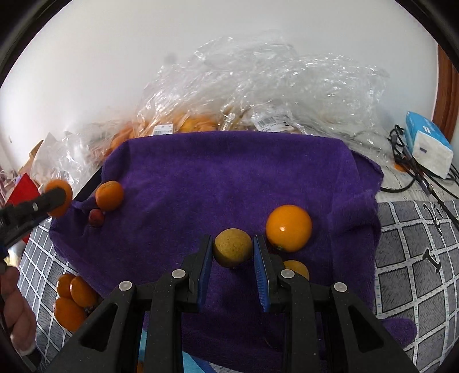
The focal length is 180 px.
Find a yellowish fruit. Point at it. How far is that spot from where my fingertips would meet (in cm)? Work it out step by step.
Where the fingertips would meet: pixel (234, 244), depth: about 12.9 cm
Yellowish fruit: pixel (233, 247), depth: about 10.6 cm
Forward = object depth - fingertip depth = 10.6 - 12.9 = -2.3 cm
Right of the fingertips: about -0.1 cm
Down from the fingertips: about -0.4 cm
Total distance = sqrt(forward^2 + right^2 + down^2) = sqrt((-2.3)^2 + (-0.1)^2 + (-0.4)^2) = 2.3 cm
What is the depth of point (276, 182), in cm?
17.6
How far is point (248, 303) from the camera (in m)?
0.103
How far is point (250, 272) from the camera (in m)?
0.118
